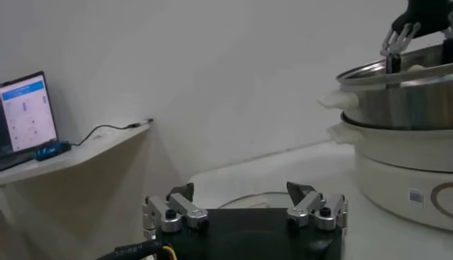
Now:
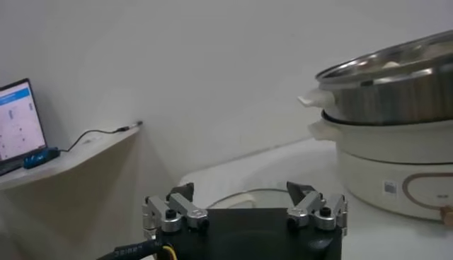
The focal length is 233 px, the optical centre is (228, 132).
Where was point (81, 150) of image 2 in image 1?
[91, 144]
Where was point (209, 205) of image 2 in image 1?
[219, 206]
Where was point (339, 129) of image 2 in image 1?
[361, 133]
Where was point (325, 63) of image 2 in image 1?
[342, 66]
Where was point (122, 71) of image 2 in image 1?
[136, 67]
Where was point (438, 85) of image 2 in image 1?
out of view
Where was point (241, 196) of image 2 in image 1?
[254, 198]
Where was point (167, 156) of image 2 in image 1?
[176, 155]
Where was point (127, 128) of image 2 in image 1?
[138, 124]
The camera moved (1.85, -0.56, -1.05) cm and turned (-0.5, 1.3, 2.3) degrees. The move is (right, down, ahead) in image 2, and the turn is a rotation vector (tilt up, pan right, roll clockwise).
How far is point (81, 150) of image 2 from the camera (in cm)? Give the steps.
Same point in image 1: (91, 144)
Lens distortion: small
Without the rotation = (91, 144) rotated by (0.5, -1.3, -2.3) degrees = (84, 148)
Parallax in x = 84 - 81 = 3 px, too small to triangulate
Estimated depth ≈ 59.6 cm
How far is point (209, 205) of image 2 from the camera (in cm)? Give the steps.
Same point in image 1: (219, 206)
Lens distortion: small
Without the rotation = (219, 206) rotated by (0.5, -1.3, -2.3) degrees = (217, 204)
Parallax in x = 217 - 209 = 8 px, too small to triangulate
Estimated depth ≈ 54.4 cm
